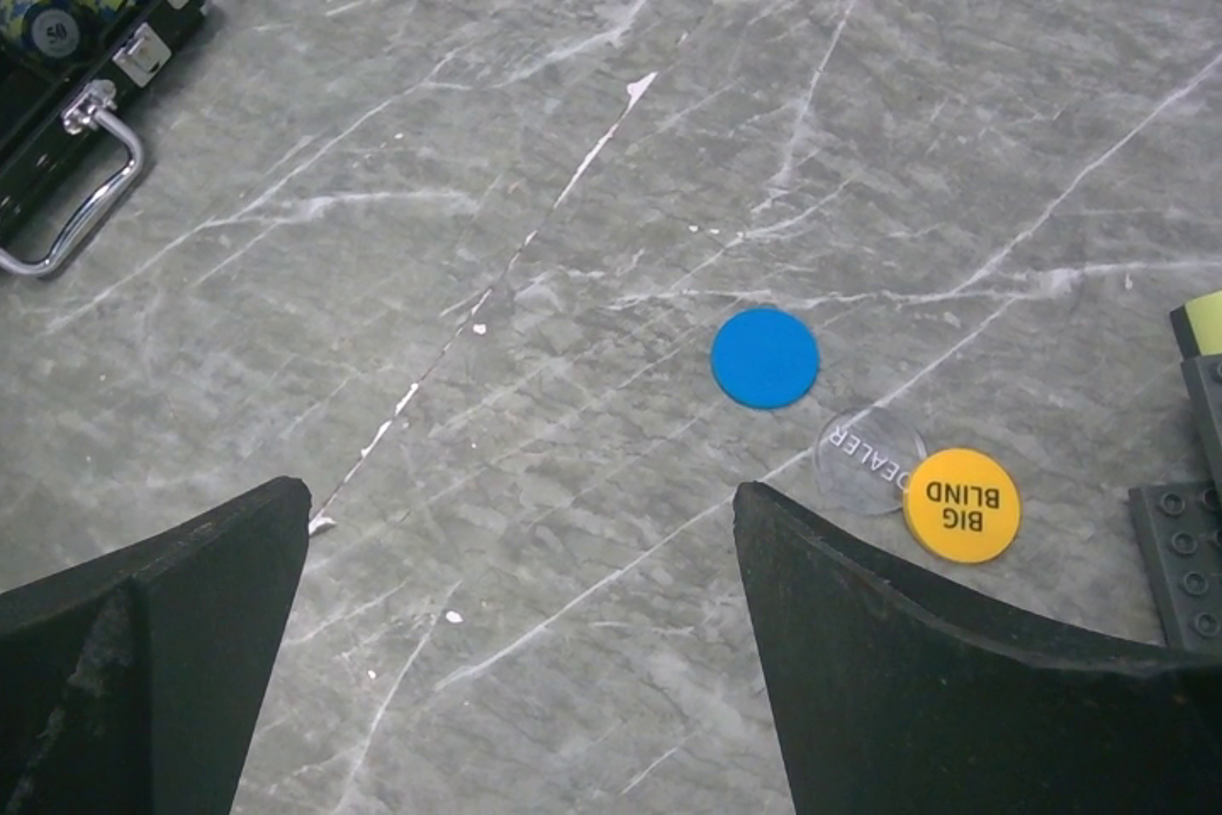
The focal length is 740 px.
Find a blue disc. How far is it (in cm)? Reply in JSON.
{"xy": [764, 359], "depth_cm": 35.5}
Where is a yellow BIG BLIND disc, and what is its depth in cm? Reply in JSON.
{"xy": [963, 505], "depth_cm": 32.4}
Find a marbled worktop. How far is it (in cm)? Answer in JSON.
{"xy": [542, 204], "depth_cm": 39.4}
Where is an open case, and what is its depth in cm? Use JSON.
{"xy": [16, 128], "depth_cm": 39.7}
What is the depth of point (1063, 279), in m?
0.353
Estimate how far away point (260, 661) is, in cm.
12.7
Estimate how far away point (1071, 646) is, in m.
0.069
